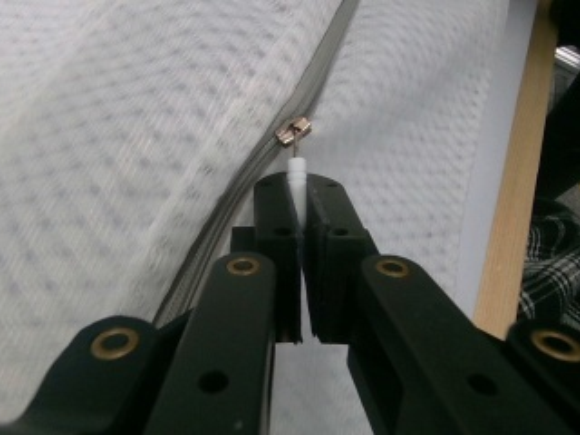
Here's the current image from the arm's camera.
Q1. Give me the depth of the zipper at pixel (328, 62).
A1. ~170 mm

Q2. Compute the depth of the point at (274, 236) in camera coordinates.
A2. ~87 mm

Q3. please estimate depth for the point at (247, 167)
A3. ~135 mm

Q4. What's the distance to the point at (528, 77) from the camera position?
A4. ~244 mm

